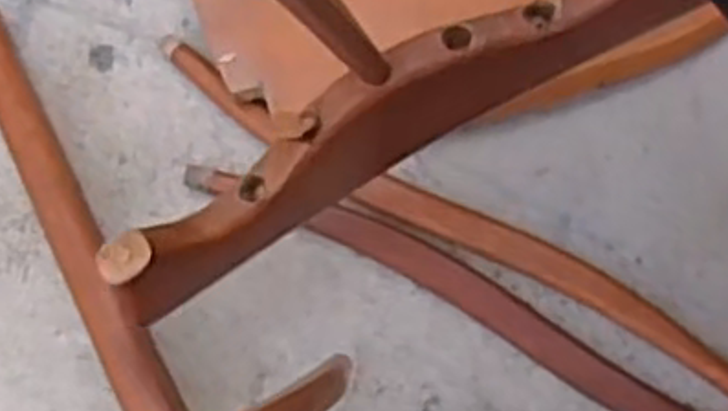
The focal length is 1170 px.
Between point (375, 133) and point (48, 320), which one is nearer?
point (375, 133)

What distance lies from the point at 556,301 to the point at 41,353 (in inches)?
13.90

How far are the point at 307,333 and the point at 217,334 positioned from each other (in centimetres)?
6.1

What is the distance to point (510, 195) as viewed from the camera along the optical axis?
2.652ft

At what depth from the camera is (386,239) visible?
2.624 ft

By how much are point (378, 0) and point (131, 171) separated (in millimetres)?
215

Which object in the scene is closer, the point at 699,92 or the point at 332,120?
the point at 332,120

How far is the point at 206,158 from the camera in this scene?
33.21 inches

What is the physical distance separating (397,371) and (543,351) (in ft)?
0.328

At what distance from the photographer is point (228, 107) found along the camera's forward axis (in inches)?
33.37

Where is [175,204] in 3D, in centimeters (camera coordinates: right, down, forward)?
(-13.3, -0.1, 83.3)

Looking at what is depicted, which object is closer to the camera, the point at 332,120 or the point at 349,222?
the point at 332,120

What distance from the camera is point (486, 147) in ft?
2.687

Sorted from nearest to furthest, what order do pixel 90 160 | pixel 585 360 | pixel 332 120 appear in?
pixel 332 120 < pixel 585 360 < pixel 90 160

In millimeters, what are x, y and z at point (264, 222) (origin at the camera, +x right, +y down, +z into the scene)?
(-57, 10, 677)

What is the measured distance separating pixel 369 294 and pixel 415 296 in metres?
0.032

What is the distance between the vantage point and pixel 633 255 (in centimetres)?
79.5

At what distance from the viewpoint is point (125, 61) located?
868mm

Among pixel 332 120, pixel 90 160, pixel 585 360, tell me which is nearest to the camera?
pixel 332 120

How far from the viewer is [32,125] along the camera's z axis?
2.684 ft

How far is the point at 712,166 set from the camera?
0.807m

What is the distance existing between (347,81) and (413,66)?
1.46 inches

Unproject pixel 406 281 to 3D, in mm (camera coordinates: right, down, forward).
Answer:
(29, 52, 797)
